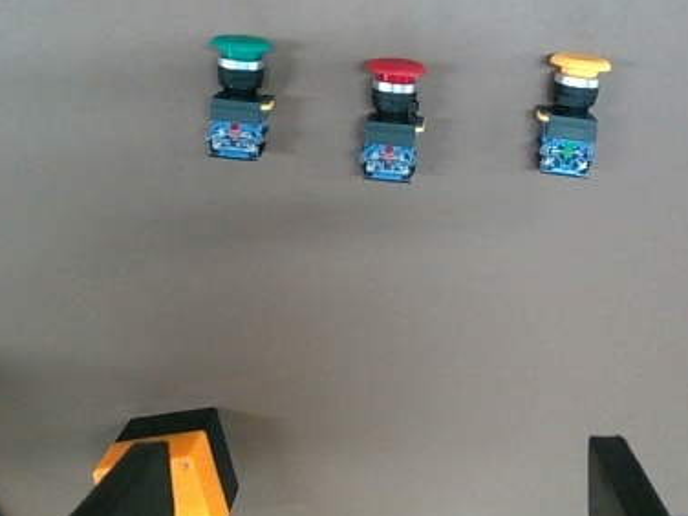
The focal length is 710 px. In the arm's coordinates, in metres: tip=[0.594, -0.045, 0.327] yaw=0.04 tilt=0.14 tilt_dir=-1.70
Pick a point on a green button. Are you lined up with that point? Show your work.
Green button: at (238, 92)
Where the gripper would land: (417, 162)
Error right in the picture ≈ -0.115 m
Error up in the picture ≈ 0.048 m
Picture right, in the arm's axes = (cos(yaw), sin(yaw)) = (cos(0.04), sin(0.04)) = (0.999, 0.040)
Picture up, in the arm's axes = (-sin(yaw), cos(yaw)) = (-0.040, 0.999)
Move = error right * picture right + error up * picture up = -0.115 * (0.999, 0.040) + 0.048 * (-0.040, 0.999) = (-0.117, 0.043) m
Goal = tip + move = (0.594, -0.045) + (-0.117, 0.043) = (0.477, -0.002) m
Distance to move = sqrt((-0.117)^2 + 0.043^2) = 0.125 m
Lined up (within 0.02 m)? 0.125 >= 0.02, so no
